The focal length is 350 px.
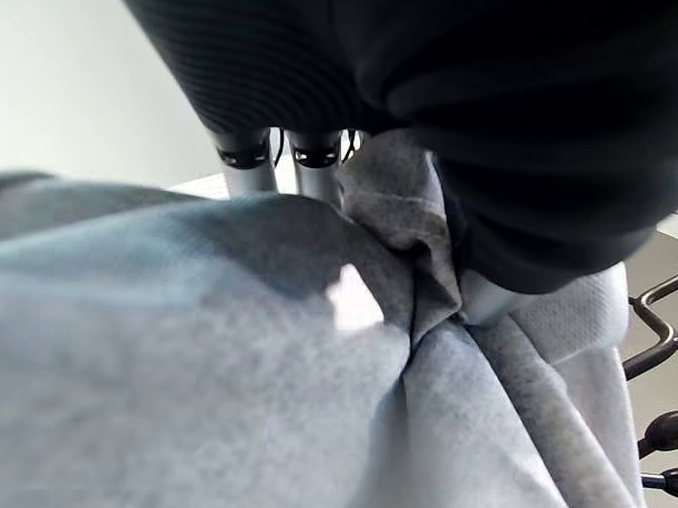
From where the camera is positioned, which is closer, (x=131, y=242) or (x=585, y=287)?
(x=131, y=242)

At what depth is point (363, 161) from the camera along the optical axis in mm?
93

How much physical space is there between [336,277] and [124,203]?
0.051 metres

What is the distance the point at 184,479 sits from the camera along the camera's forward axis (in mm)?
59

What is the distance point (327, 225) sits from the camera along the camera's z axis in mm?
92

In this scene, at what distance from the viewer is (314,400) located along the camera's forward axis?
0.240ft

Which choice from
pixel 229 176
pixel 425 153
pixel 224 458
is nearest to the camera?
pixel 224 458

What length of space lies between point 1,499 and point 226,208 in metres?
0.062

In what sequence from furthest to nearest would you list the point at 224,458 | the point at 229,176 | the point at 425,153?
the point at 229,176 > the point at 425,153 > the point at 224,458

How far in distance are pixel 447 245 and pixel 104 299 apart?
75 mm

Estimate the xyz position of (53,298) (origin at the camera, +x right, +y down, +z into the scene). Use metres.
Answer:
(-0.047, 0.007, 0.058)

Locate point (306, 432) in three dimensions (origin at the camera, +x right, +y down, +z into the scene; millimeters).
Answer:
(-7, 38, 71)

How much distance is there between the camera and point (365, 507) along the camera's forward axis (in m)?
0.073

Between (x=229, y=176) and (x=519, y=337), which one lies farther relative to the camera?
(x=229, y=176)

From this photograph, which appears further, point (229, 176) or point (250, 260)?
point (229, 176)

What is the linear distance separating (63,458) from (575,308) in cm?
11.7

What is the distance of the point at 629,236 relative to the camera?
0.222ft

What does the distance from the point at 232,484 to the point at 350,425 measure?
27mm

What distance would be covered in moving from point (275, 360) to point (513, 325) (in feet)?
0.227

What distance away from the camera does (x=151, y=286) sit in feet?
0.215

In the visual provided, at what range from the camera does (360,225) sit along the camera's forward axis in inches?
3.86

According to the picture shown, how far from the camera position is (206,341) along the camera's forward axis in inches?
2.57

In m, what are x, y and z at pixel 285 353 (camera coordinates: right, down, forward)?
(-0.011, 0.021, 0.072)
